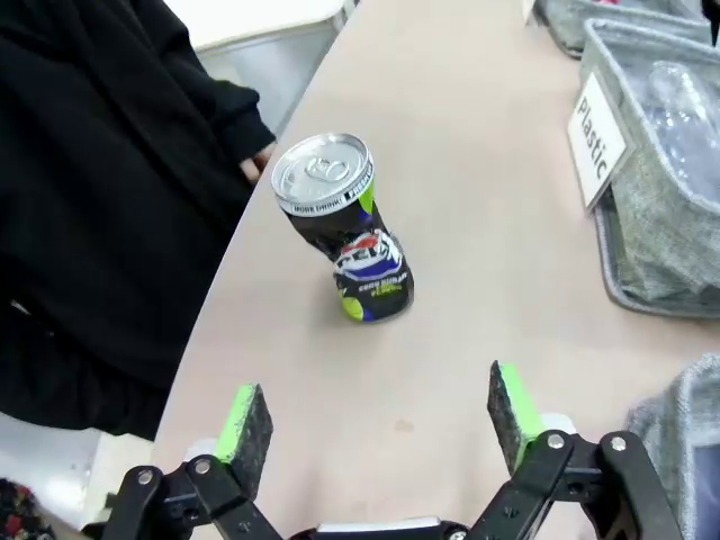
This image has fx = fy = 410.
- how far away is the spot at [453, 414] from the camera in this shot
- The estimated depth of the spot at [453, 414] from the camera is 247 millimetres.
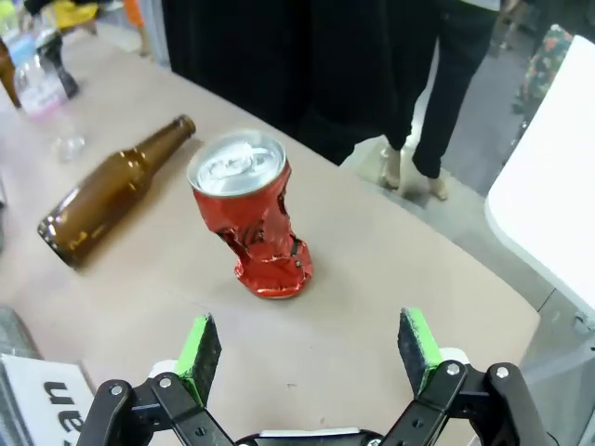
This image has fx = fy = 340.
- how far away is the red can at [253, 214] from the camera in this shot
- The estimated depth of the red can at [253, 214] from the camera is 170 millimetres.
